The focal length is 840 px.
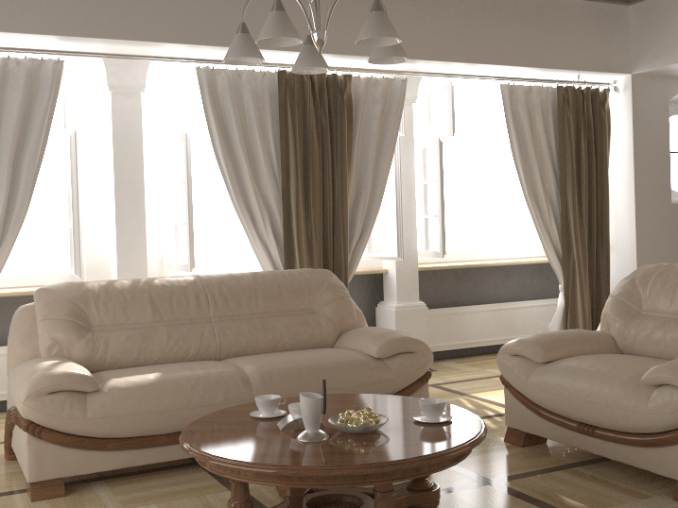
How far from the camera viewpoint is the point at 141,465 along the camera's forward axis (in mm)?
4147

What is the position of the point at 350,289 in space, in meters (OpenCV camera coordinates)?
(0.09, 0.28, 6.68)

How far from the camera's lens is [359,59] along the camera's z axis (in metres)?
5.77

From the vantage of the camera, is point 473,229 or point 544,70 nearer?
point 544,70

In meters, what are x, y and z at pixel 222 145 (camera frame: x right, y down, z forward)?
(-0.75, -0.70, 5.40)

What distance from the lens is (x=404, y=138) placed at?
6454 mm

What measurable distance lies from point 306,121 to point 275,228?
0.75m

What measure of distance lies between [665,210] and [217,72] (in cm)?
391

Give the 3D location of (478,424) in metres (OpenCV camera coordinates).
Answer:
(0.52, 0.64, 3.16)

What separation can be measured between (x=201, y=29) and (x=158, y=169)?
1.29m

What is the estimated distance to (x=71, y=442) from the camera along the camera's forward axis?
3.70 m

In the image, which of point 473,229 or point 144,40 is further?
point 473,229

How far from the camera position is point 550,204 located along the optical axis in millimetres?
6705

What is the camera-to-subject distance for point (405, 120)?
6457mm

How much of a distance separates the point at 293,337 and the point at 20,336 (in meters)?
1.44

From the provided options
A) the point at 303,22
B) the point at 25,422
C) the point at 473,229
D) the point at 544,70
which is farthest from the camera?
the point at 473,229

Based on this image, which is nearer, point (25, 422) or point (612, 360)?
point (25, 422)

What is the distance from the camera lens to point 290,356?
4363 millimetres

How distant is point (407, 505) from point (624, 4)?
4.96 metres

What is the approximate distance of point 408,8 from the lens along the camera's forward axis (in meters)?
5.83

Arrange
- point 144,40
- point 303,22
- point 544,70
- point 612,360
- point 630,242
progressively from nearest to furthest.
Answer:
point 612,360
point 144,40
point 303,22
point 544,70
point 630,242

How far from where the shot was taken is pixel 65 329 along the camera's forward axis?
13.8 ft

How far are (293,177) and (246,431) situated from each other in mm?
2645
